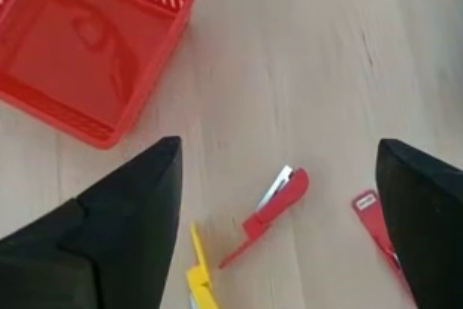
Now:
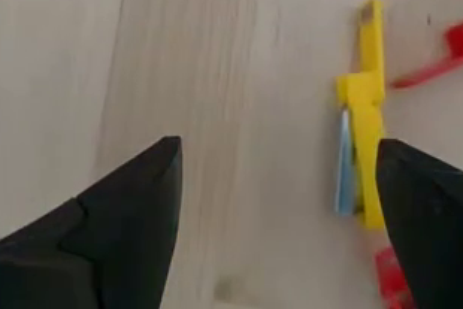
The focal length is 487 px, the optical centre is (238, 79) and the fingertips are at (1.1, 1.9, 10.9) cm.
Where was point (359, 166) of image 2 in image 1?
out of view
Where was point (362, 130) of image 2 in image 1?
[202, 304]
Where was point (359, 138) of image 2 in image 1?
out of view
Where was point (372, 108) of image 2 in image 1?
[203, 288]
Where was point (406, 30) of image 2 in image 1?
[223, 228]
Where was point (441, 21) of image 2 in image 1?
[239, 218]
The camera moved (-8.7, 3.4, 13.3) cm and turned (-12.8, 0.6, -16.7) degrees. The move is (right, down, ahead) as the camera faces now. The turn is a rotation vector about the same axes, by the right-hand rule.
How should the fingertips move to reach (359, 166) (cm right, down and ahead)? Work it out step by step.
Match in image 1: out of view, so can't triangulate
Depth ≈ 15.6 cm
Right of the camera = (x - centre x) · depth / focal length = (359 - 238) · 15.6 / 487 = 3.9 cm
Down from the camera = (y - centre y) · depth / focal length = (166 - 79) · 15.6 / 487 = 2.8 cm
Offset = (right, down, depth) - fingertips = (3.9, 2.8, 15.6) - (1.1, 1.9, 10.9) = (2.8, 0.9, 4.7) cm
Is that point where the fingertips would close? no
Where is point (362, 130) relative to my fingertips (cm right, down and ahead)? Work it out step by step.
Match in image 1: (202, 304)
Lens distortion: small
Without the rotation = (202, 304) rotated by (12.8, -0.6, 16.7) degrees = (156, 165)
Parallax in x = 156 - 362 = -206 px
Pixels from centre = 156 - 238 = -82 px
Depth = (focal length · move right - pixels from centre · move ahead) / parallax = (487 · (-8.7) - (-82) · 13.3) / (-206) = (-4236.9 - (-1090.6)) / (-206) = -3146.3 / (-206) = 15.3 cm
Right of the camera = (x - centre x) · depth / focal length = (362 - 238) · 15.3 / 487 = 3.9 cm
Down from the camera = (y - centre y) · depth / focal length = (130 - 79) · 15.3 / 487 = 1.6 cm
Offset = (right, down, depth) - fingertips = (3.9, 1.6, 15.3) - (1.1, 1.9, 10.9) = (2.8, -0.3, 4.4) cm
Is that point where the fingertips would close? no
